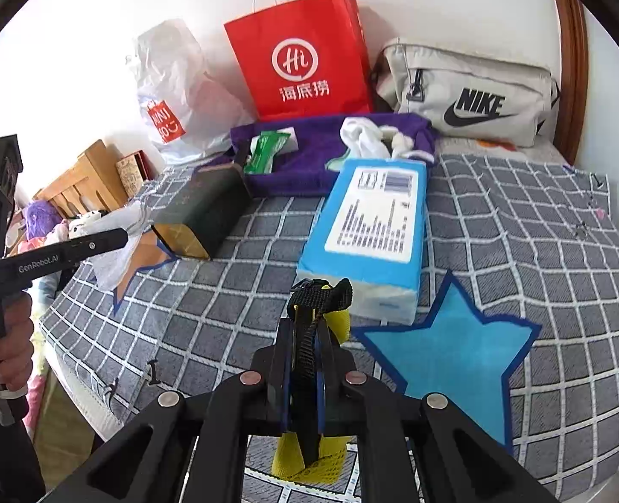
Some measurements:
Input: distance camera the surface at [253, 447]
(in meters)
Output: Around 0.153 meters.
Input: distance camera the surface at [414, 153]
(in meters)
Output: Around 0.271 meters.
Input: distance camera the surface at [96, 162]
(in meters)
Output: Around 0.704 meters.
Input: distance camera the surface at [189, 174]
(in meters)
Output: Around 0.490 meters.
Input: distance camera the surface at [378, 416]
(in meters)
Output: Around 0.060 meters.
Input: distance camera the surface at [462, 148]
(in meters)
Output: Around 0.356 meters.
